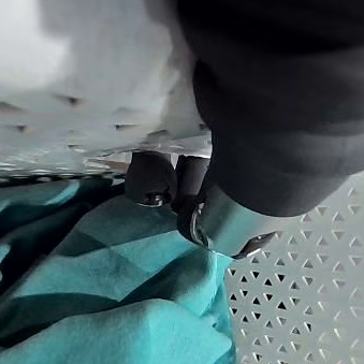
If I'm looking through this camera, how far away is the teal garment located at (x=30, y=307)?
A: 76 mm B: 134 mm

B: 134 mm

How far is the spot at (x=331, y=219) from where the picture was taken?
A: 740 mm B: 1463 mm C: 189 mm D: 374 mm

C: 189 mm

Of the spot at (x=331, y=138) and the spot at (x=355, y=326), which one is farther from the camera?
A: the spot at (x=355, y=326) B: the spot at (x=331, y=138)

A: the spot at (x=355, y=326)

Find the depth of the spot at (x=49, y=286).
A: 135 mm B: 238 mm

A: 135 mm

